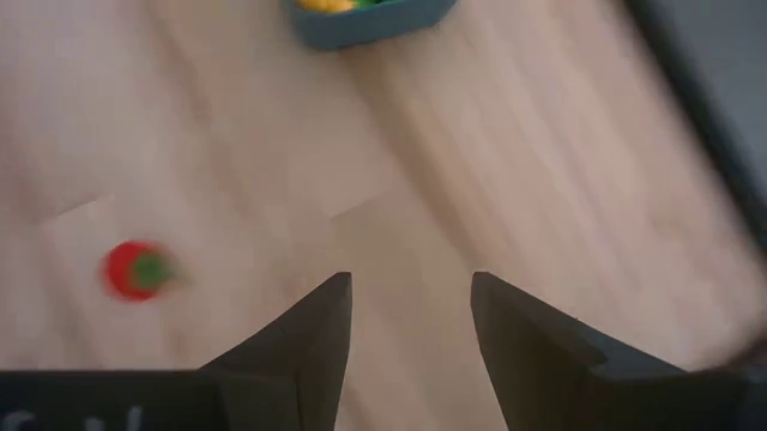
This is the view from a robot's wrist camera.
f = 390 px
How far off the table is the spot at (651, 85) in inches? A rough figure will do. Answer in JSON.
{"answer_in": 0}
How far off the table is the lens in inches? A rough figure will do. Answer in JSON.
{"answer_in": 12}
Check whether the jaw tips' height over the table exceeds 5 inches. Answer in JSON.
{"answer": true}
